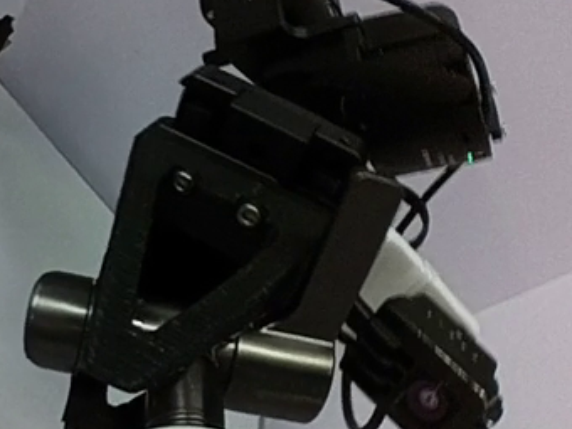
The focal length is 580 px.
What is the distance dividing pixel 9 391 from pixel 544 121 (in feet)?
2.417

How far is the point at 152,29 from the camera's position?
67.0 cm

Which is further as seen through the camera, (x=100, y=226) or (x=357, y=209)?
(x=100, y=226)

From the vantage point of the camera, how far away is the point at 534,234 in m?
0.865

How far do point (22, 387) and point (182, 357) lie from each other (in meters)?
0.469

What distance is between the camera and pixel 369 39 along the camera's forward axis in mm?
253

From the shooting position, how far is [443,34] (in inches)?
9.39

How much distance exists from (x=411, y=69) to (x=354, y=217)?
12.6 centimetres

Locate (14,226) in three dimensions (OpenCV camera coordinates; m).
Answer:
(-0.304, 0.011, 0.601)

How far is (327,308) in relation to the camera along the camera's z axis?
15.2cm

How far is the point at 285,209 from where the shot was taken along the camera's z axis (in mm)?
164

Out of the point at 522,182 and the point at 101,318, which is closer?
the point at 101,318

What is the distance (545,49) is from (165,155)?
0.673 meters

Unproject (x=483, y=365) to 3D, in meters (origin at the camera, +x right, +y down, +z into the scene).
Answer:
(0.065, 0.047, 0.177)

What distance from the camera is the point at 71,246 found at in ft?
2.250

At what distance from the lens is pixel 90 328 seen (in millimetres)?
132

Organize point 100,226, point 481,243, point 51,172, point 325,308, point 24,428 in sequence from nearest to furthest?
point 325,308
point 24,428
point 51,172
point 100,226
point 481,243

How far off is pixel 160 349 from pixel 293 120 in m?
0.082

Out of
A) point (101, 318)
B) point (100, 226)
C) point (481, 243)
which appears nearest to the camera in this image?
point (101, 318)

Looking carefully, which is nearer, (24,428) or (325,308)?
(325,308)

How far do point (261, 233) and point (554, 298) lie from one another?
87.1 cm

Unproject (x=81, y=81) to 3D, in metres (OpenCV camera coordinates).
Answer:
(-0.260, -0.176, 0.707)

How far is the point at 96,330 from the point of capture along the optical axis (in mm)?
129
